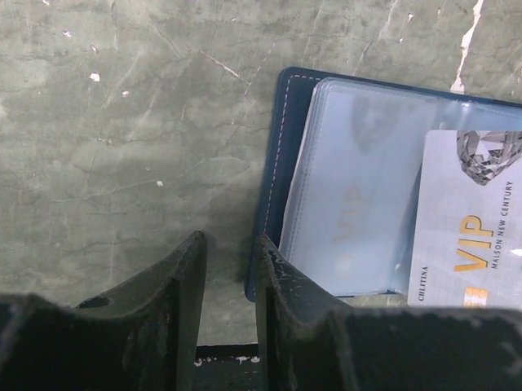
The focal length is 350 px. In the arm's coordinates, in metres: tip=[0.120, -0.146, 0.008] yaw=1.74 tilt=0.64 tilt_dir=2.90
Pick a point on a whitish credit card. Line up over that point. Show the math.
Whitish credit card: at (500, 181)
Spot straight below the gripper: (226, 233)
Error right in the picture ≈ 0.105 m
Error up in the picture ≈ 0.027 m
Picture right, in the arm's axes = (cos(yaw), sin(yaw)) = (cos(1.74), sin(1.74)) = (-0.168, 0.986)
Picture up, in the arm's axes = (-sin(yaw), cos(yaw)) = (-0.986, -0.168)
Move = error right × picture right + error up × picture up = 0.105 × (-0.168, 0.986) + 0.027 × (-0.986, -0.168) = (-0.044, 0.099) m
Goal = tip + move = (0.120, -0.146) + (-0.044, 0.099) = (0.076, -0.047) m
Distance to move = √((-0.044)² + 0.099²) = 0.108 m
Lined up already (within 0.02 m)? 0.108 ≥ 0.02, so no
